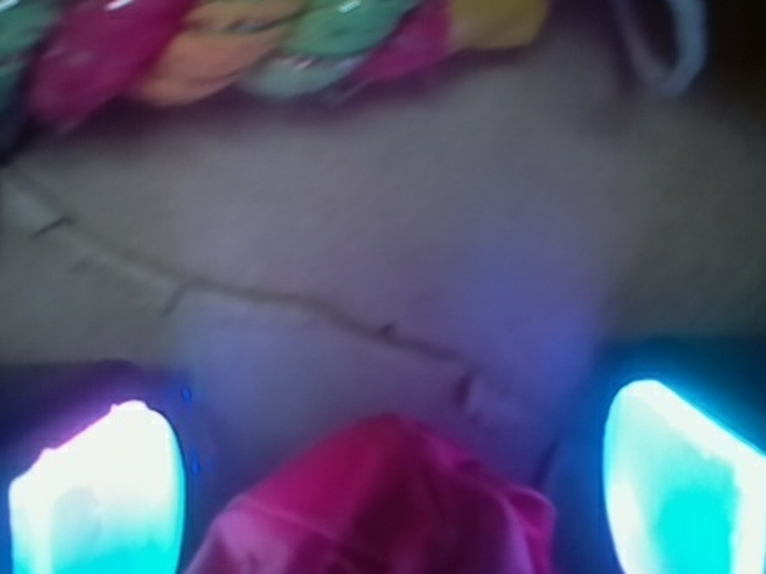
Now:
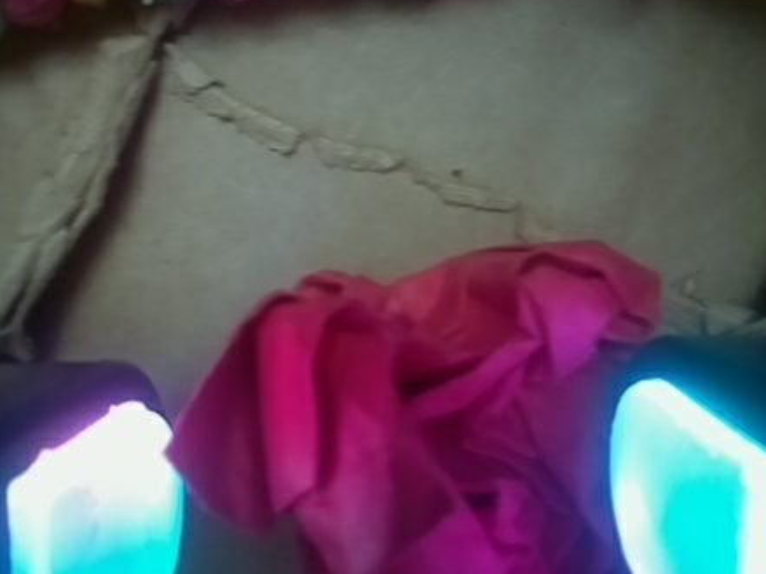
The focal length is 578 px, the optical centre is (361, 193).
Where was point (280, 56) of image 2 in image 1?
[148, 182]
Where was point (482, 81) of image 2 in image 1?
[420, 211]
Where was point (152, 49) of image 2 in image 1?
out of view
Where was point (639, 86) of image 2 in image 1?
[626, 214]
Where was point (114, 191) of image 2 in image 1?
out of view
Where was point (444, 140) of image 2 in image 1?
[370, 289]
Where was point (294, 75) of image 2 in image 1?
[168, 207]
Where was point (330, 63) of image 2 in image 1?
[216, 190]
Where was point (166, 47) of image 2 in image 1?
out of view
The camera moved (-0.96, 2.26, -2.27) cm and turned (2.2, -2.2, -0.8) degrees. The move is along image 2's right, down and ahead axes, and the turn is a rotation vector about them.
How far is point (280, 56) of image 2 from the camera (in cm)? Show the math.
In image 1: (148, 182)
Lens distortion: small
Corrected for the turn = (148, 182) rotated by (-2.2, 2.2, 0.8) degrees = (173, 201)
Parallax in y = 201 - 56 = 145 px
Pixels from centre = 201 - 193 = 8 px
Depth = (focal length * move down - pixels from centre * move ahead) / parallax = (578 * 2.26 - 8 * (-2.27)) / 145 = (1306.28 - (-18.16)) / 145 = 1324.44 / 145 = 9.1 cm
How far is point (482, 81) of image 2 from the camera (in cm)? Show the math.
In image 1: (420, 211)
Lens distortion: small
Corrected for the turn = (420, 211) rotated by (-2.2, 2.2, 0.8) degrees = (442, 234)
Parallax in y = 234 - 81 = 153 px
Pixels from centre = 234 - 193 = 41 px
Depth = (focal length * move down - pixels from centre * move ahead) / parallax = (578 * 2.26 - 41 * (-2.27)) / 153 = (1306.28 - (-93.07)) / 153 = 1399.35 / 153 = 9.1 cm
